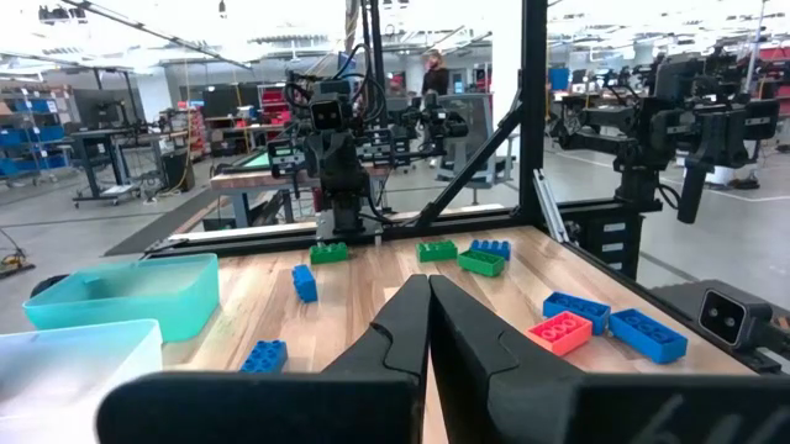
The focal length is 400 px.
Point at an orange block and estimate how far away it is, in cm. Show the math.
Location: (561, 333)
Endpoints: (553, 317), (570, 351)
Size in pixels = √((570 - 553)² + (351 - 317)²) = 38 px
Physical size ≈ 3.6 cm
Depth = focal length · physical size / size in pixels = 400 · 3.6 / 38 = 37.9 cm
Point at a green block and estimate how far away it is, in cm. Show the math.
Location: (482, 263)
Endpoints: (458, 257), (502, 268)
Size in pixels = √((502 - 458)² + (268 - 257)²) = 45 px
Physical size ≈ 6.8 cm
Depth = focal length · physical size / size in pixels = 400 · 6.8 / 45 = 60.4 cm
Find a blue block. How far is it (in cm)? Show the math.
Location: (640, 332)
Endpoints: (639, 350), (655, 322)
Size in pixels = √((655 - 639)² + (350 - 322)²) = 32 px
Physical size ≈ 3.3 cm
Depth = focal length · physical size / size in pixels = 400 · 3.3 / 32 = 41.2 cm
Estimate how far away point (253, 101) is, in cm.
457.4
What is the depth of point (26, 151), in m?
5.028
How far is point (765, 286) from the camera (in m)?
2.261
